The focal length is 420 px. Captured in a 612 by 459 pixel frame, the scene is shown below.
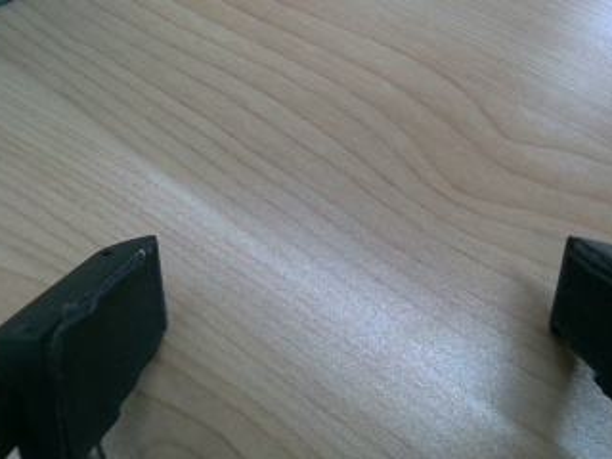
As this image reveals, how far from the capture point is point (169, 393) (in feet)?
0.306

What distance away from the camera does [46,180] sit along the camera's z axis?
0.121 meters

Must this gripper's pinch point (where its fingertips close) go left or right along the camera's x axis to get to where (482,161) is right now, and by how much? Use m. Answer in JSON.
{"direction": "right", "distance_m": 0.038}

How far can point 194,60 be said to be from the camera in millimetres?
141

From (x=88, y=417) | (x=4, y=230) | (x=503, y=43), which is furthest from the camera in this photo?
(x=503, y=43)

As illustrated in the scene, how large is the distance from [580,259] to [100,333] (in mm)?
82

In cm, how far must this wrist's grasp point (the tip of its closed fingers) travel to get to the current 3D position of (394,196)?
2.0

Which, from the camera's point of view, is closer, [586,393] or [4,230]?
[586,393]

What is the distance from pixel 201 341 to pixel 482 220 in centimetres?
7.8

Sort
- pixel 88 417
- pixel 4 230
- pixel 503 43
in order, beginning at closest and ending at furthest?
pixel 88 417
pixel 4 230
pixel 503 43

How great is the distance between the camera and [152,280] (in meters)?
0.079

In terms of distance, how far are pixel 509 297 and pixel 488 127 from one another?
0.176ft

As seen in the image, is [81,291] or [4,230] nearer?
[81,291]

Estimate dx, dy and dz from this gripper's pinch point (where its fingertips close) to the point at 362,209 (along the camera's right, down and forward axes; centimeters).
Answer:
(0.3, -1.2, 0.0)

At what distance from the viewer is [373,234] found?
0.109 m

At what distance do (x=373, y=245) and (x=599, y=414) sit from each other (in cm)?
6.2

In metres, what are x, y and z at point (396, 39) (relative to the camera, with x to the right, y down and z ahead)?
(0.031, -0.066, 0.142)

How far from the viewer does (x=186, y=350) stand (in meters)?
0.097

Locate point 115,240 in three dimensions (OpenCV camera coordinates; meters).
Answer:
(-0.050, 0.003, 0.112)

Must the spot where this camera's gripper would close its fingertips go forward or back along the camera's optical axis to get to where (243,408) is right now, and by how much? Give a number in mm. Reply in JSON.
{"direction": "back", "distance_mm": 21}

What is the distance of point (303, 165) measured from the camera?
0.392 ft

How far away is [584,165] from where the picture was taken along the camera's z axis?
116 mm

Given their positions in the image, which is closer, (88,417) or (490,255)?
(88,417)

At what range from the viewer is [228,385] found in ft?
0.307

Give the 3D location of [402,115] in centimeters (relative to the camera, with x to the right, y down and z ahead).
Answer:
(3.0, -3.5, 12.6)

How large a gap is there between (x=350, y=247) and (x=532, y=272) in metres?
0.046

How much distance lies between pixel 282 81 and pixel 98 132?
0.193ft
